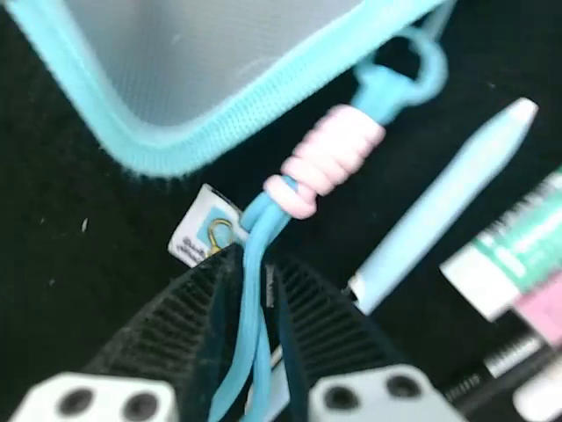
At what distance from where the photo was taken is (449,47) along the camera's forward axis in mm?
118

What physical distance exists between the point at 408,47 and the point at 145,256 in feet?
0.359

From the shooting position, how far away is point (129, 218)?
0.139 m

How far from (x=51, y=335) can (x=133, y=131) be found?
3.63 inches

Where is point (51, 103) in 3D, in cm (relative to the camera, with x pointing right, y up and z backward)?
(-7.5, 3.4, -13.2)

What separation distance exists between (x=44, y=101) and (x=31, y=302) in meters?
0.074

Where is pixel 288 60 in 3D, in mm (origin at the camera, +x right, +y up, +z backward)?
(3, 38, -104)

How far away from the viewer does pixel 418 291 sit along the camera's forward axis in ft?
0.441

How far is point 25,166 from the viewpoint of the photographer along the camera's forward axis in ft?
0.453

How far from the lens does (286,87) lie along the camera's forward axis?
0.105 meters

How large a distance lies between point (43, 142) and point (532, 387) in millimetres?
184

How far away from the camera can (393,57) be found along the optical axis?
0.391 ft

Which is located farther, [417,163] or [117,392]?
[417,163]

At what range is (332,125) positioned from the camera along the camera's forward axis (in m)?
0.115

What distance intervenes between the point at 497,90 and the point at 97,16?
123 mm

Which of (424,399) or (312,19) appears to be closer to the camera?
(424,399)

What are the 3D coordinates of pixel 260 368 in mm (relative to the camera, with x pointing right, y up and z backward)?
(-5, -51, -127)

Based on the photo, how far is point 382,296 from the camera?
13.6 cm

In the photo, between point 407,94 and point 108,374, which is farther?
point 407,94

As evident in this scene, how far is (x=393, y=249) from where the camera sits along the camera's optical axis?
123 millimetres
